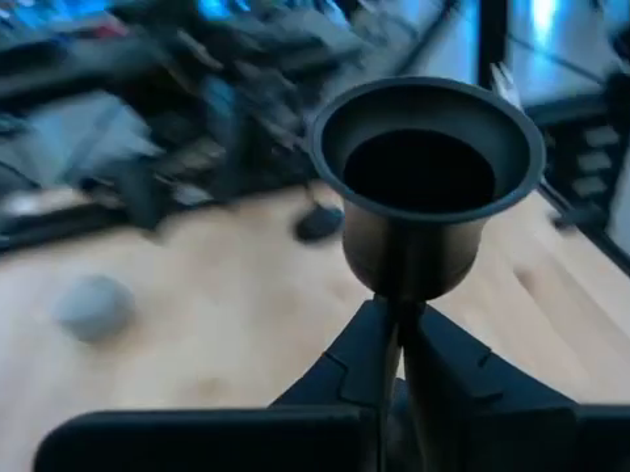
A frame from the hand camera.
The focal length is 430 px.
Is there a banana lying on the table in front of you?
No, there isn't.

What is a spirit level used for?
It is used to check whether a surface is perfectly horizontal or vertical.

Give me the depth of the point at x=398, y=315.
94 millimetres

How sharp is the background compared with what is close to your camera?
The background is much blurrier than the objects close to the camera.

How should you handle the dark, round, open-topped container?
Grip it gently and keep it upright.

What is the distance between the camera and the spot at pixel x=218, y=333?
409 millimetres

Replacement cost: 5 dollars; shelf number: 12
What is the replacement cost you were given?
5 dollars

